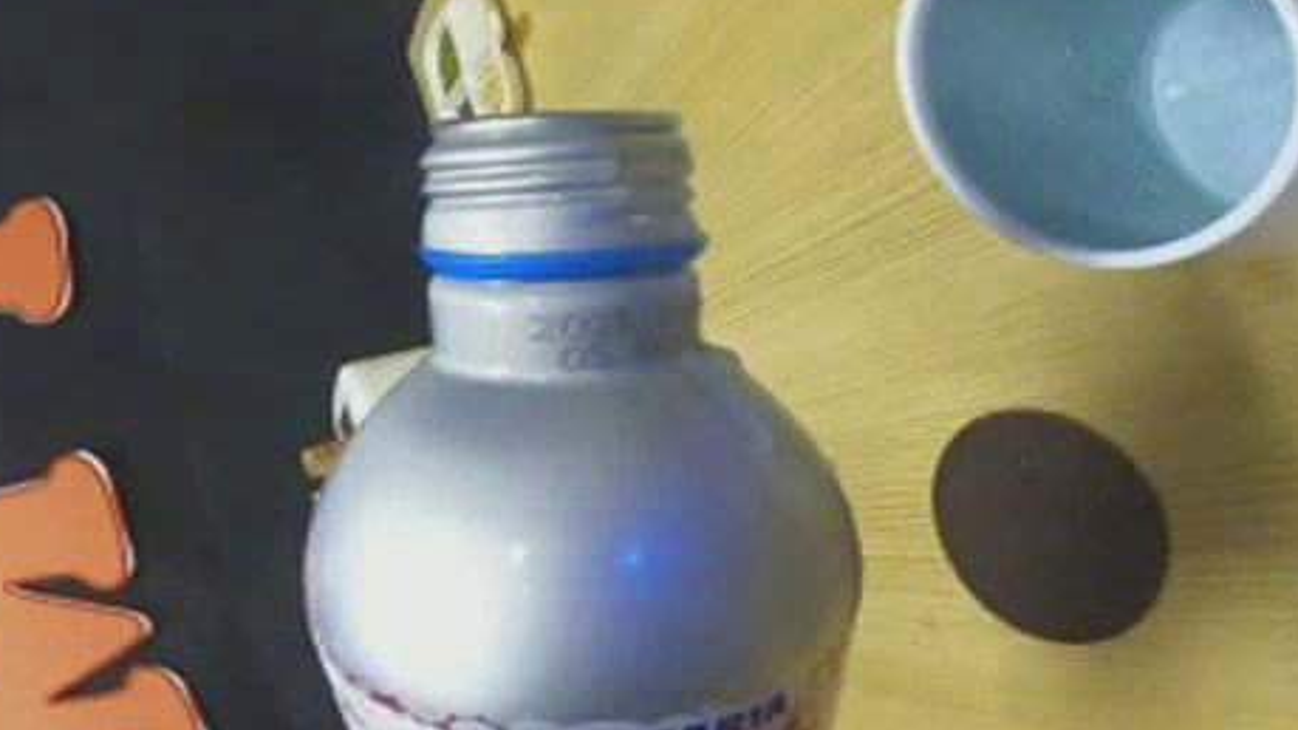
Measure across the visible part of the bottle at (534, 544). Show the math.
Physical size ≈ 5.9 cm
Edge pixels: (319, 498), (852, 613)
Apparent size = √((852 - 319)² + (613 - 498)²) = 545 px
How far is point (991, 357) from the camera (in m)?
0.21
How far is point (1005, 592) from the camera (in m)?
0.23
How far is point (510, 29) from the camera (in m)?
0.41
